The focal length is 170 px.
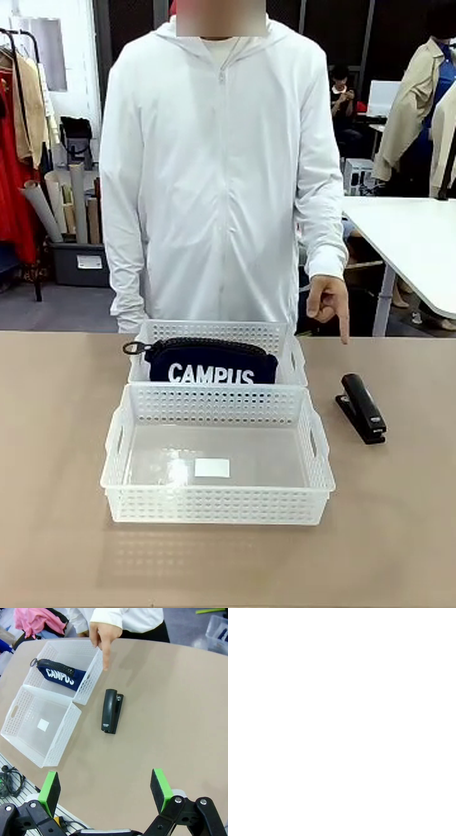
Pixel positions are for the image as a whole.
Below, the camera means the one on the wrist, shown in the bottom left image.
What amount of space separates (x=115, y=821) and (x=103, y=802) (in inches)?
2.36

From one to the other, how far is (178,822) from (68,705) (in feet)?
1.677

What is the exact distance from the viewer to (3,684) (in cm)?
81.3

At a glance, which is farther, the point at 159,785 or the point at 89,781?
the point at 89,781

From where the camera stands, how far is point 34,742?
1.905ft

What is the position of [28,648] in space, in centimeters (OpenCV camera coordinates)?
(-47.0, -41.7, 82.4)

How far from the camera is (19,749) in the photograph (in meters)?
0.499

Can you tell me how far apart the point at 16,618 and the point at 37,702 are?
6.961 ft

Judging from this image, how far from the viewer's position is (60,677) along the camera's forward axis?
584mm

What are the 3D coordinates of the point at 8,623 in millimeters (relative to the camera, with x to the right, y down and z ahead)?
(-2494, -2419, 3140)

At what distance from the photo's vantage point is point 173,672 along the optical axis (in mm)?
465

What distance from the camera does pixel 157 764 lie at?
1.336 feet

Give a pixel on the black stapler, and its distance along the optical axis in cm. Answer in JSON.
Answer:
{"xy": [111, 710], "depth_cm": 44.9}

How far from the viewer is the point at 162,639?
68.9cm

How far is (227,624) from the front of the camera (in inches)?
48.64

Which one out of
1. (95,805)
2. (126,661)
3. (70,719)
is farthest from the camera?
(126,661)

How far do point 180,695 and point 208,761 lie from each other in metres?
0.184

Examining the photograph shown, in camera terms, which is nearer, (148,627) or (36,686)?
(148,627)
